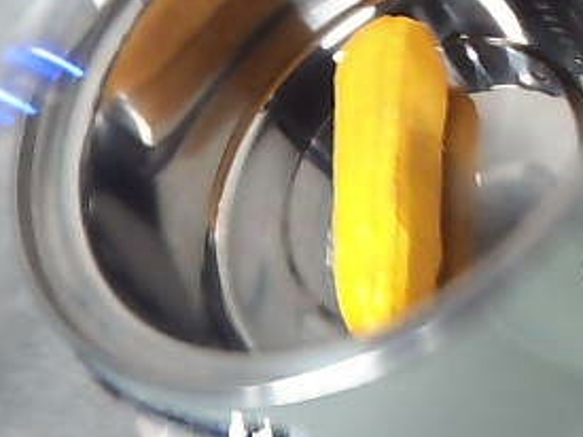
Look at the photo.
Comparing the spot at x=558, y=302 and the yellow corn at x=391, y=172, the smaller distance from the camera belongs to the spot at x=558, y=302.
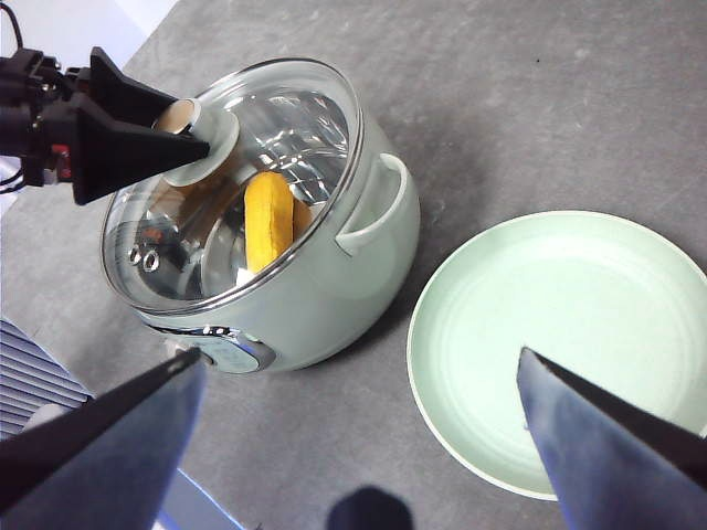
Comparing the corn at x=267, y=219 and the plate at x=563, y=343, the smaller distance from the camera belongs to the plate.
